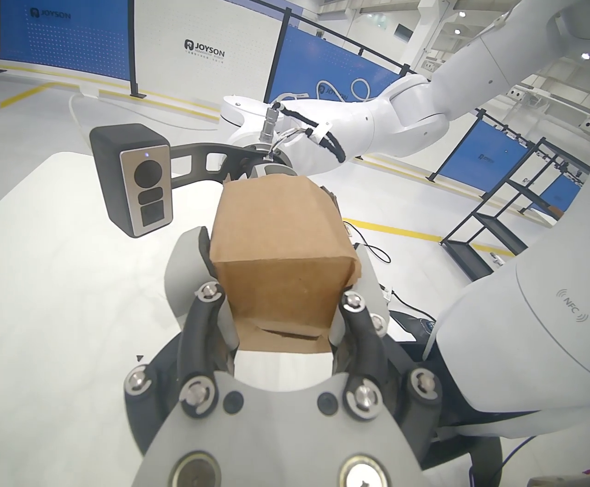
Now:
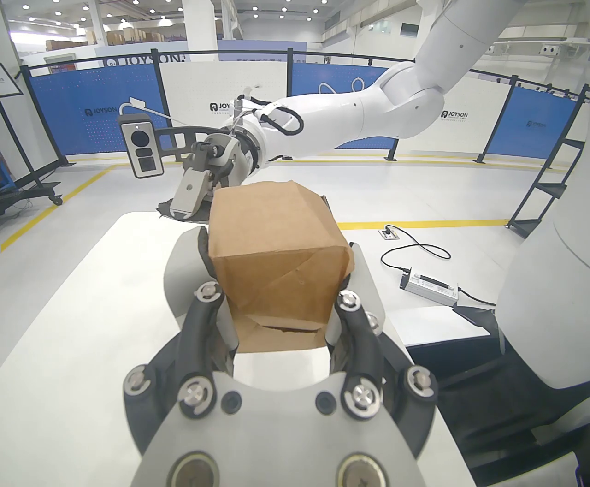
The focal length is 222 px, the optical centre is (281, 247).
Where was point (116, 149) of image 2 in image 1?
[59, 63]
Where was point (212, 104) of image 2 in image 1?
[187, 41]
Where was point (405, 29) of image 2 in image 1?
[400, 31]
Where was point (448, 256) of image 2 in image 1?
[388, 260]
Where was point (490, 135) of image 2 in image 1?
[446, 158]
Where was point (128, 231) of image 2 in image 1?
[58, 177]
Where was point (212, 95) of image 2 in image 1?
[190, 31]
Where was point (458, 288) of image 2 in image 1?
[392, 291]
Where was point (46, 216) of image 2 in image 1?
out of view
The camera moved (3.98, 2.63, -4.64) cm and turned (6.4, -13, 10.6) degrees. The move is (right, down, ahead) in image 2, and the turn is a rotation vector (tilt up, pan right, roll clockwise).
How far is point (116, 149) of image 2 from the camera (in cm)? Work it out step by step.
Match in image 1: (59, 63)
Lens distortion: too large to triangulate
Depth ~ 268.6 cm
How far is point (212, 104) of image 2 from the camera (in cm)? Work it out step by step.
Match in image 1: (187, 41)
Lens distortion: too large to triangulate
Depth ~ 249.5 cm
